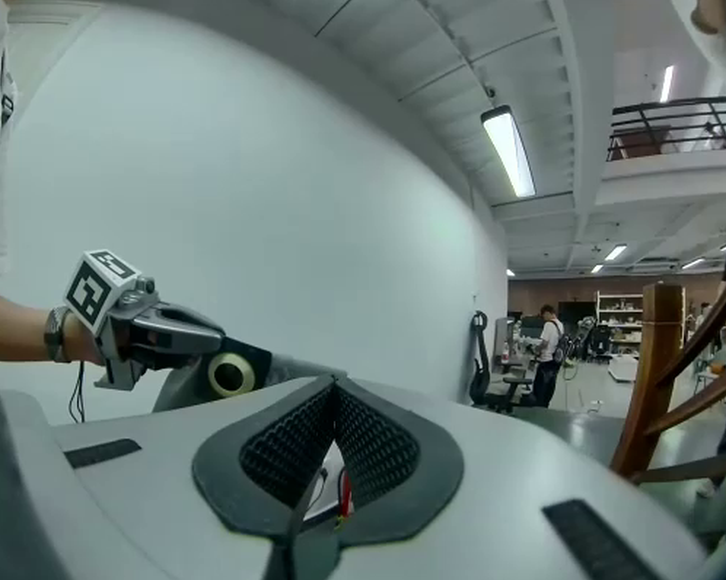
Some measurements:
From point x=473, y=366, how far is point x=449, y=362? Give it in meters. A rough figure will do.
roughly 0.67 meters
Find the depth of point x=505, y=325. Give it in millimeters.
That's 2719 millimeters.
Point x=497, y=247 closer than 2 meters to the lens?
nope
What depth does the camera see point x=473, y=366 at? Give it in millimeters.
Roughly 2157 millimeters.
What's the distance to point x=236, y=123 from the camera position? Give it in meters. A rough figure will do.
0.55 meters from the camera.
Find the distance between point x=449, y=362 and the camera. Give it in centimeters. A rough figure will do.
Somewhere near 171 centimeters.
